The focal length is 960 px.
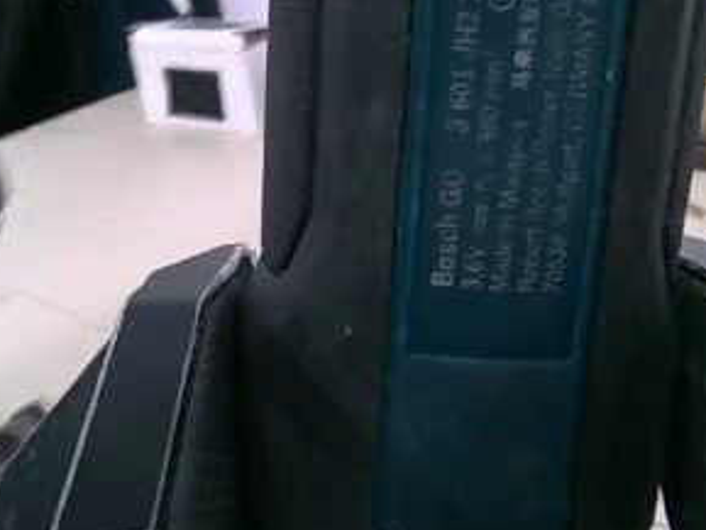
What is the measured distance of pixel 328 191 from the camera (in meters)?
0.072

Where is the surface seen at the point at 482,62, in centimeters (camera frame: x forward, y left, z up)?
(6.6, -0.9, 1.4)

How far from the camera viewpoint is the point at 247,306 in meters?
0.080

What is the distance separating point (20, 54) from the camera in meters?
0.893

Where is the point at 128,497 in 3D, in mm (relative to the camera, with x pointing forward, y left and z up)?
(61, 14, -15)

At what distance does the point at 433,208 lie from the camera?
0.226 feet

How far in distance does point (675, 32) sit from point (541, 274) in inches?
0.81

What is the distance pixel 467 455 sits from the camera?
73 millimetres

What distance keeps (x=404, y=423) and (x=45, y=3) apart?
92.3 centimetres

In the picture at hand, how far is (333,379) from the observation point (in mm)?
74

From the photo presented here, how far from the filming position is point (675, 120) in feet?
0.238

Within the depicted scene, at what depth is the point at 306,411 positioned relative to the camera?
0.076 meters

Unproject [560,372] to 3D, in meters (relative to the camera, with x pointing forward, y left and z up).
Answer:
(0.072, -0.016, -0.008)

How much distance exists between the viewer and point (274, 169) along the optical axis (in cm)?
7.7

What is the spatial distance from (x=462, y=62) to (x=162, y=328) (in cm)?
3.1

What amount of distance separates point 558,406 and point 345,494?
0.018 metres

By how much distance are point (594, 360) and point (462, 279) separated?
12mm

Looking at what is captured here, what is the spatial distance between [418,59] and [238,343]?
29mm
